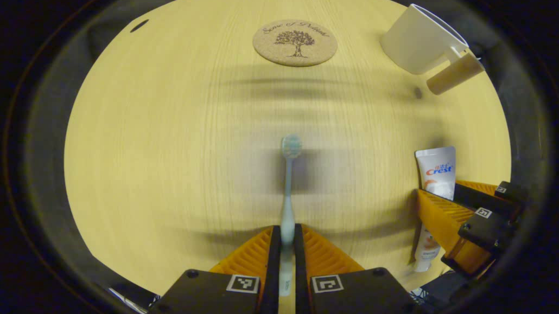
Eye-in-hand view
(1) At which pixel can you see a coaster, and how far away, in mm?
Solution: <294, 43>, 146 millimetres
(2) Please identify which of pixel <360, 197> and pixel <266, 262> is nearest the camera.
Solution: The nearer one is pixel <266, 262>.
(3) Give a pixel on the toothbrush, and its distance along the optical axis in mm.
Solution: <288, 197>, 135 millimetres
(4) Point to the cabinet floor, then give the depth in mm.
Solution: I can't tell, because I don't see any cabinet floor.
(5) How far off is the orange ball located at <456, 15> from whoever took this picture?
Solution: This photo doesn't show any orange ball.
